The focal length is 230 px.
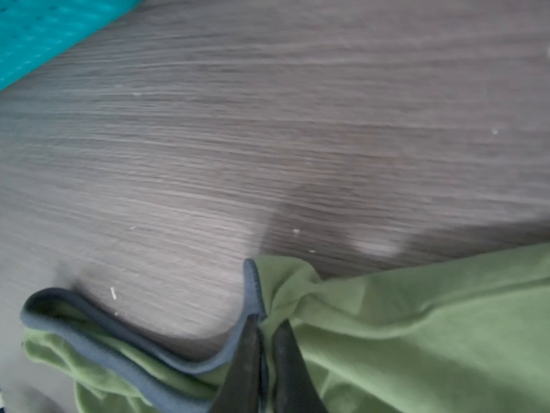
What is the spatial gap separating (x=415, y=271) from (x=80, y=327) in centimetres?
24.5

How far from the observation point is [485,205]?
0.094 metres

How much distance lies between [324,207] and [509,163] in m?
0.068

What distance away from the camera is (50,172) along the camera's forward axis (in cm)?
16.7

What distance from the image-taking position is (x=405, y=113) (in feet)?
0.312

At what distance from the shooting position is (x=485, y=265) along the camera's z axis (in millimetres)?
94

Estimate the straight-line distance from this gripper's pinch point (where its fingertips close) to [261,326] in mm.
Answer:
11

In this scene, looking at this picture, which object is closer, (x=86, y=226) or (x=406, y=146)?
(x=406, y=146)

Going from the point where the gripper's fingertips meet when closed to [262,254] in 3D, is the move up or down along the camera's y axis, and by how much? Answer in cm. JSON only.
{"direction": "up", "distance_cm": 2.4}

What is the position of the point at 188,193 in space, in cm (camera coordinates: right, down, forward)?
(-5.2, -0.8, 13.4)

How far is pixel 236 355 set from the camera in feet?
0.236

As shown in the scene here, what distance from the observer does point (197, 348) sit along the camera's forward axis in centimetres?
15.9

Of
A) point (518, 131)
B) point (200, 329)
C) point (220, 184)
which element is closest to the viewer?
point (518, 131)

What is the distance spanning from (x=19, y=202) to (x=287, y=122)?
246 millimetres

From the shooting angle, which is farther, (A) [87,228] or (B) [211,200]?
(A) [87,228]

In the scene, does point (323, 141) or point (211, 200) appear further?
point (211, 200)

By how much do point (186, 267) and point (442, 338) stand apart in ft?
0.446

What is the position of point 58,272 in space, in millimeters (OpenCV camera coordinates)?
(-191, 54, 192)

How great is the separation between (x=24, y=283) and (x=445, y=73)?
1.169 feet

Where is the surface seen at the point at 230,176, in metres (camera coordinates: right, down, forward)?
(-0.024, -0.016, 0.124)

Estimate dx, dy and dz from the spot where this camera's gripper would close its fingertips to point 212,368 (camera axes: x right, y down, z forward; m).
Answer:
(-0.035, 0.051, 0.057)

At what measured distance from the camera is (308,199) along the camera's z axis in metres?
0.115

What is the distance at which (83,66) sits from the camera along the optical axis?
136 millimetres

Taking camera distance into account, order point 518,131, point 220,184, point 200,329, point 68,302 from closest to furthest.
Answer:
point 518,131, point 220,184, point 200,329, point 68,302

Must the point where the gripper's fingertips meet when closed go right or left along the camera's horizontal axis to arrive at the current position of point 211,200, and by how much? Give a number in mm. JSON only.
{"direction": "left", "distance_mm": 30}

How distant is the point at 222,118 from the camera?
0.387 ft

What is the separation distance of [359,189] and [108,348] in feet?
0.701
